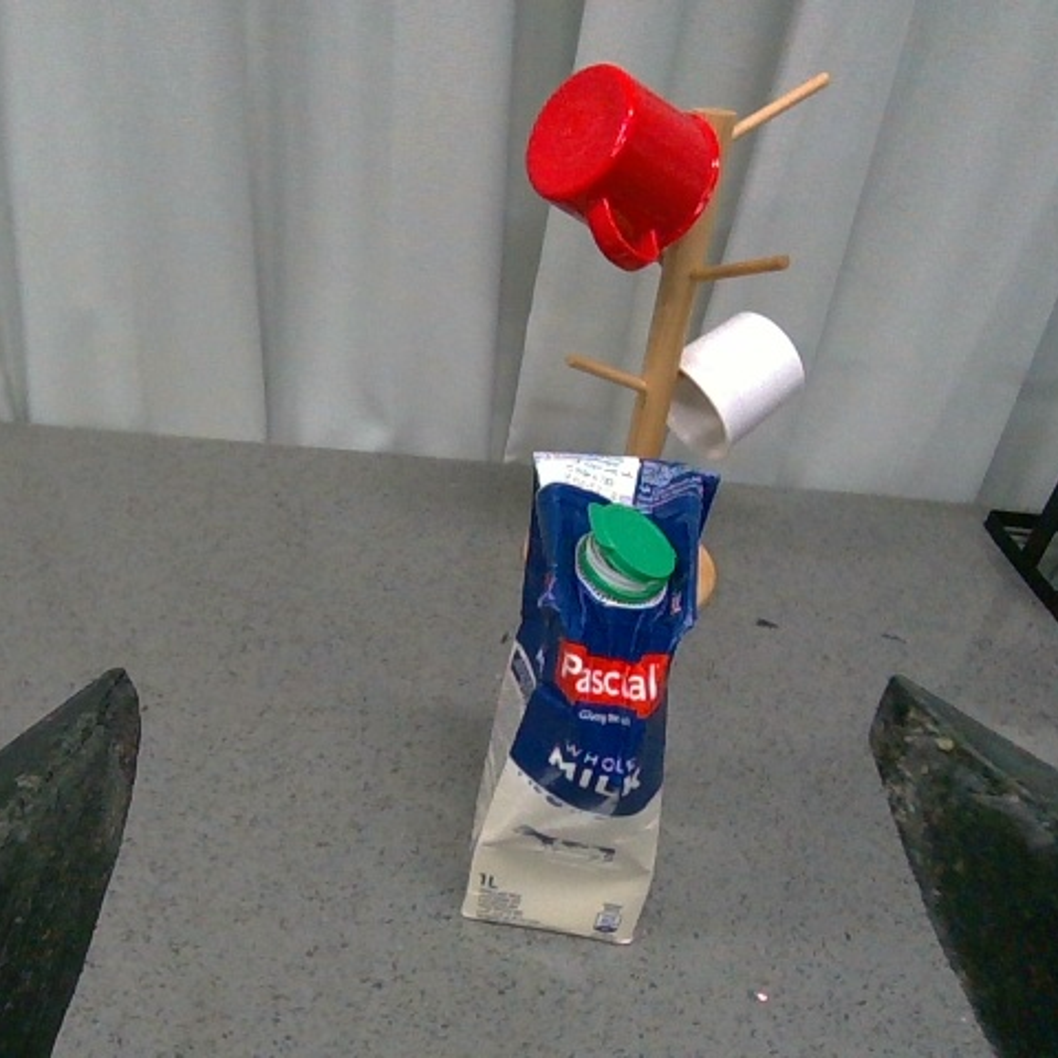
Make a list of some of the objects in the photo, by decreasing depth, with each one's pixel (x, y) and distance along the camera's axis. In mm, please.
1. white mug: [730, 378]; 516 mm
2. wooden mug tree: [684, 265]; 476 mm
3. red mug: [607, 150]; 396 mm
4. blue milk carton: [569, 805]; 308 mm

